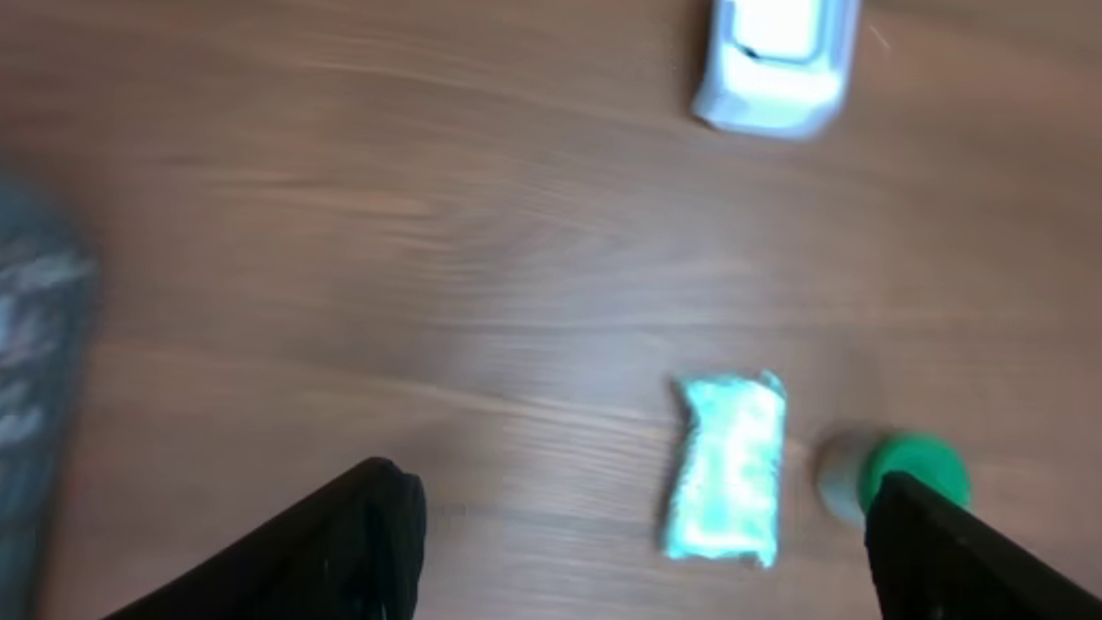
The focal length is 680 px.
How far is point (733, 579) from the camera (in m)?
0.46
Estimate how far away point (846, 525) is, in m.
0.49
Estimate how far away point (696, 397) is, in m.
0.47
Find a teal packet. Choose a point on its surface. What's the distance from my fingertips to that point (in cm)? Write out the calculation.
Where the fingertips would meet: pixel (632, 498), depth ≈ 9.5 cm
Teal packet: pixel (723, 527), depth ≈ 43.4 cm
Forward = object depth − fingertip depth = 43.4 − 9.5 = 33.9 cm
Right of the fingertips ≈ 5.4 cm
Down from the fingertips ≈ 13.8 cm
Total distance = √(forward² + right² + down²) = √(33.9² + 5.4² + 13.8²) = 37.0 cm
